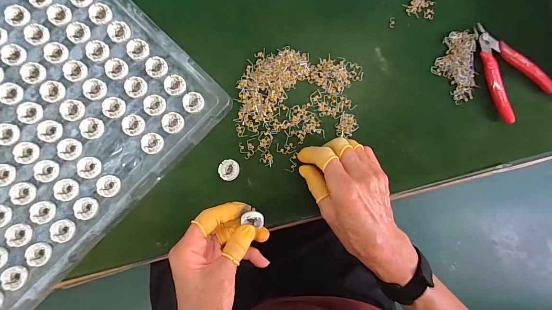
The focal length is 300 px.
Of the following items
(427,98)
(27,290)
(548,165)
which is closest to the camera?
(27,290)

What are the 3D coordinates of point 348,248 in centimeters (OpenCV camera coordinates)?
(7.3, 9.3, 30.0)

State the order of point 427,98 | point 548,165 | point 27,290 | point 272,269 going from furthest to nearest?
point 548,165, point 272,269, point 427,98, point 27,290

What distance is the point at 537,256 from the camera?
42.56 inches

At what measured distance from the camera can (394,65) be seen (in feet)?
1.18

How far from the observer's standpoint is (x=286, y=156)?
1.127ft

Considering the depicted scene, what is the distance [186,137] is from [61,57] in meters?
0.16

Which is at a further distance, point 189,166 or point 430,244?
point 430,244

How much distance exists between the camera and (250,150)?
0.34 meters

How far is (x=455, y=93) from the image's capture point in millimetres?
366

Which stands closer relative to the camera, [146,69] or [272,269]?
[146,69]

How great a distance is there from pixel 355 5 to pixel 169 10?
0.22 m

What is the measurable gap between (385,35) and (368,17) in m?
0.03

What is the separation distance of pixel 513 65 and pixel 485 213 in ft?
3.17

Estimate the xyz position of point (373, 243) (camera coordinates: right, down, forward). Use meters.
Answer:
(0.095, 0.085, 0.290)

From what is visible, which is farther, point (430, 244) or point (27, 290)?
point (430, 244)

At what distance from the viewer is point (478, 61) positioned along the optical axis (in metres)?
0.37

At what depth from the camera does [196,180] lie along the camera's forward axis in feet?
1.10

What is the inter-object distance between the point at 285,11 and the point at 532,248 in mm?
1275

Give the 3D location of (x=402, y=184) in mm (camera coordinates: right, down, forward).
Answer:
(151, 35, 357)

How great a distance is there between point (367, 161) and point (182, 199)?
0.21 m

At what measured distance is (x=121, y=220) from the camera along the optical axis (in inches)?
12.55

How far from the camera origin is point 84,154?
1.016 feet
